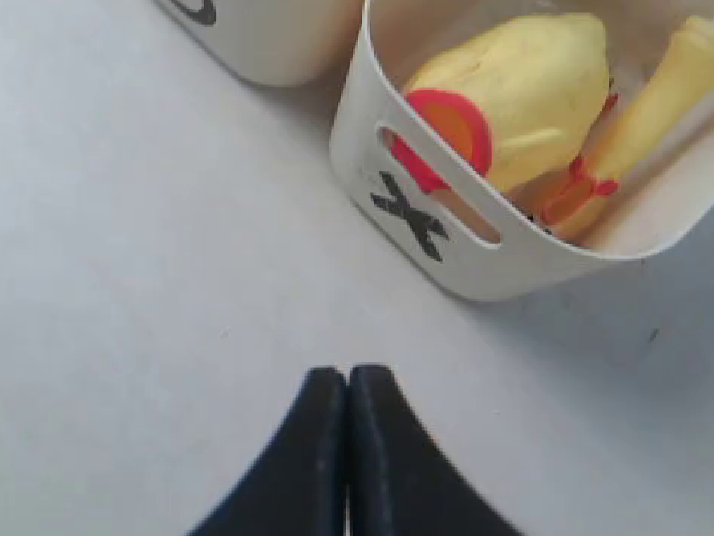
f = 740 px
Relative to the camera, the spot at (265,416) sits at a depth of 40.0 cm.
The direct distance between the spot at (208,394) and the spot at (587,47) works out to 26.3 cm.
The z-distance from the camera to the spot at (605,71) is 36.8 cm.
